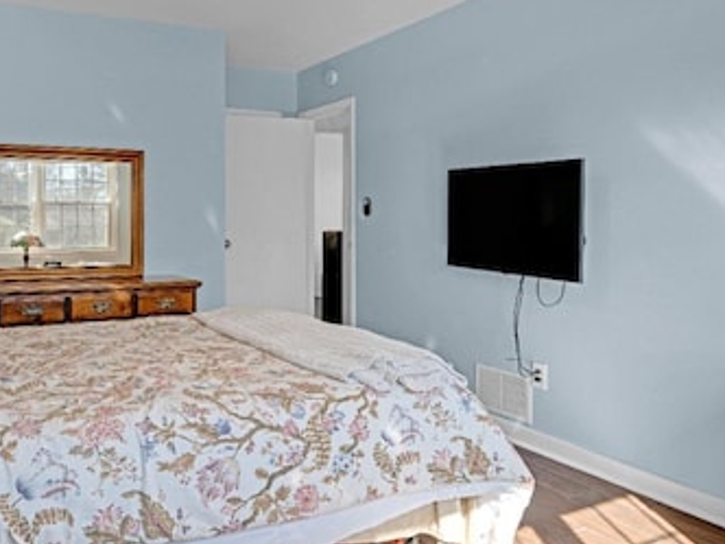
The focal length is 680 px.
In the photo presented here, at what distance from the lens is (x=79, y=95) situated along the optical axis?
417 cm

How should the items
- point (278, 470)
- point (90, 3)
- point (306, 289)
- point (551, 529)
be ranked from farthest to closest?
point (306, 289) > point (90, 3) > point (551, 529) > point (278, 470)

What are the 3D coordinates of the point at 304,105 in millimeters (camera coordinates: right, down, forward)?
(-512, -1428, 5804)

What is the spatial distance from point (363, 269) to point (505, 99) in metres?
1.76

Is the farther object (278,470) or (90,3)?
(90,3)

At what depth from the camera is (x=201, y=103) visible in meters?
4.60

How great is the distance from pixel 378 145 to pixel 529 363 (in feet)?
6.35

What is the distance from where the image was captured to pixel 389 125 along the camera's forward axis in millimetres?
4835

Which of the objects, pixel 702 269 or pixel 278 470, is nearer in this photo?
pixel 278 470

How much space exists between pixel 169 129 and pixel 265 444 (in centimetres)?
324

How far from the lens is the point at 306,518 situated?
6.08ft

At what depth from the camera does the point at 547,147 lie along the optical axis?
3724mm

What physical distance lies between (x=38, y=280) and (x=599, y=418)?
325 centimetres

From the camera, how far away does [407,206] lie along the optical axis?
4.74 metres

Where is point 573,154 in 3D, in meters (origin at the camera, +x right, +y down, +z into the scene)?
(1.04, -0.60, 3.60)

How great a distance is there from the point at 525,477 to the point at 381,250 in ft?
9.59

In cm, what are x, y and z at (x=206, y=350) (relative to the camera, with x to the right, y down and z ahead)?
(-56, 28, 239)

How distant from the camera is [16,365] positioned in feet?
6.90

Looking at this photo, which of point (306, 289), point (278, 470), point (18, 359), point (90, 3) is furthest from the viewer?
point (306, 289)

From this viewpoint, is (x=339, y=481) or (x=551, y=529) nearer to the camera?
(x=339, y=481)

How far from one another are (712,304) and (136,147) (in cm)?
337

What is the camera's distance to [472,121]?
416cm

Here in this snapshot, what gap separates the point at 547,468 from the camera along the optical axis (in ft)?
11.8
